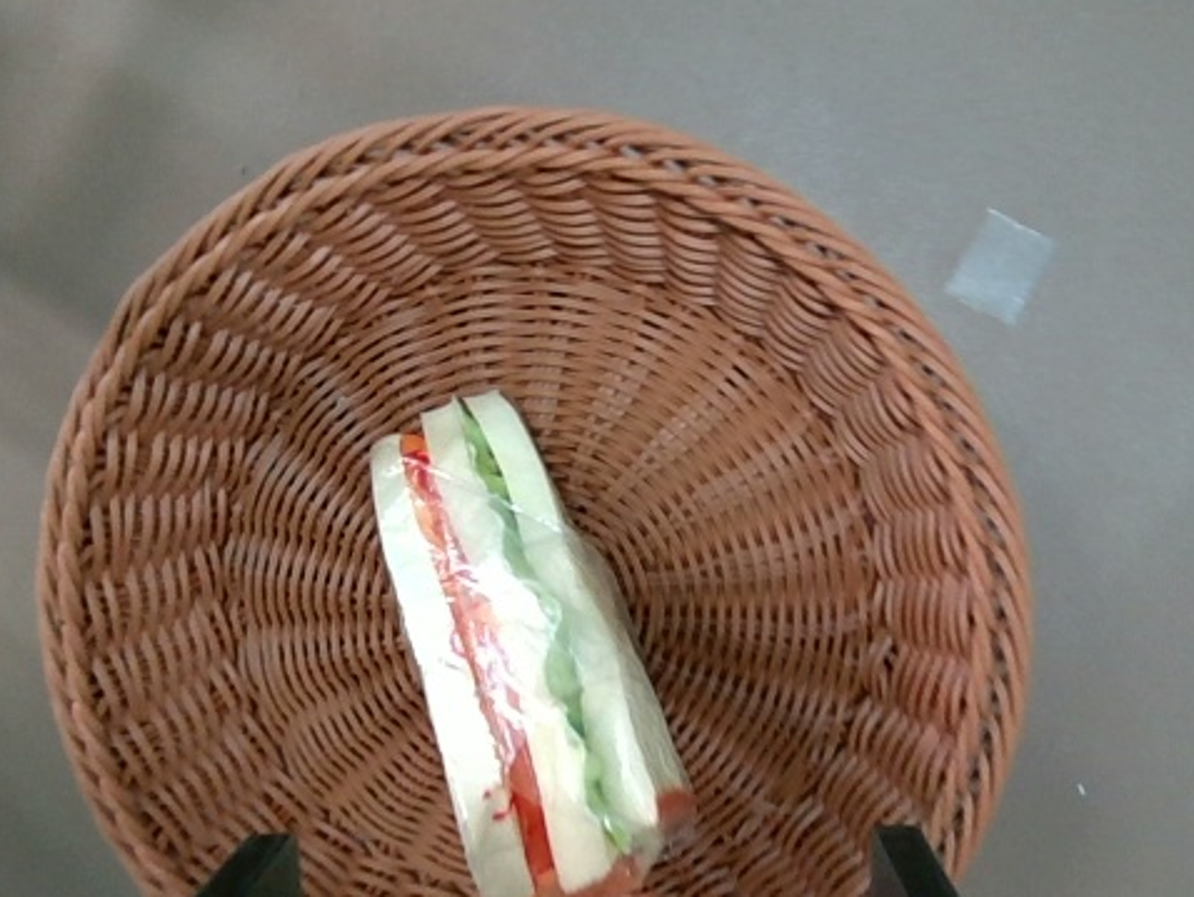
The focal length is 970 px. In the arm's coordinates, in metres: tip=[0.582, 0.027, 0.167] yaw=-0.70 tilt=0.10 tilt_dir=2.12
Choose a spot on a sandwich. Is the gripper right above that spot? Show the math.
Sandwich: at (525, 680)
Where the gripper would land: (637, 638)
Offset right in the picture ≈ -0.025 m
Offset up in the picture ≈ -0.004 m
Picture right, in the arm's axes = (cos(yaw), sin(yaw)) = (cos(-0.70), sin(-0.70)) = (0.765, -0.644)
Picture up, in the arm's axes = (-sin(yaw), cos(yaw)) = (0.644, 0.765)
Move = offset right × picture right + offset up × picture up = -0.025 × (0.765, -0.644) + (-0.004) × (0.644, 0.765) = (-0.022, 0.013) m
New position = tip + move = (0.582, 0.027) + (-0.022, 0.013) = (0.560, 0.040) m
Distance to move = √((-0.022)² + 0.013²) = 0.026 m
Lined up (within 0.02 m)? 0.026 ≥ 0.02, so no
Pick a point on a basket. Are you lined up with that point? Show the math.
Basket: at (845, 376)
Where the gripper would land: (637, 638)
Offset right in the picture ≈ 0.059 m
Offset up in the picture ≈ 0.068 m
Picture right, in the arm's axes = (cos(yaw), sin(yaw)) = (cos(-0.70), sin(-0.70)) = (0.765, -0.644)
Picture up, in the arm's axes = (-sin(yaw), cos(yaw)) = (0.644, 0.765)
Move = offset right × picture right + offset up × picture up = 0.059 × (0.765, -0.644) + 0.068 × (0.644, 0.765) = (0.089, 0.014) m
New position = tip + move = (0.582, 0.027) + (0.089, 0.014) = (0.671, 0.041) m
Distance to move = √(0.089² + 0.014²) = 0.090 m
Lined up (within 0.02 m)? 0.090 ≥ 0.02, so no
